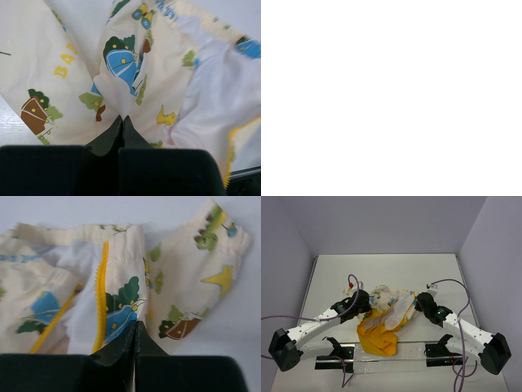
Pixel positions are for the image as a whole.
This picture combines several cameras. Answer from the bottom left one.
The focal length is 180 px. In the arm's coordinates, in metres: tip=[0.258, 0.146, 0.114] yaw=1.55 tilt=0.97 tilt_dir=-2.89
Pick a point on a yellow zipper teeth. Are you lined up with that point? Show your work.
Yellow zipper teeth: pixel (101, 287)
Where the gripper would land, going straight down: (158, 321)
Offset right in the picture ≈ -0.042 m
Offset up in the picture ≈ 0.035 m
Picture right, in the arm's axes = (cos(yaw), sin(yaw)) = (cos(1.55), sin(1.55)) = (0.021, 1.000)
Picture up, in the arm's axes = (-sin(yaw), cos(yaw)) = (-1.000, 0.021)
Move = offset right × picture right + offset up × picture up = -0.042 × (0.021, 1.000) + 0.035 × (-1.000, 0.021) = (-0.036, -0.041) m
Goal = tip + move = (0.258, 0.146) + (-0.036, -0.041) = (0.222, 0.105) m
Length of the move = √((-0.036)² + (-0.041)²) = 0.055 m
Lined up (within 0.02 m)? 0.055 ≥ 0.02, so no
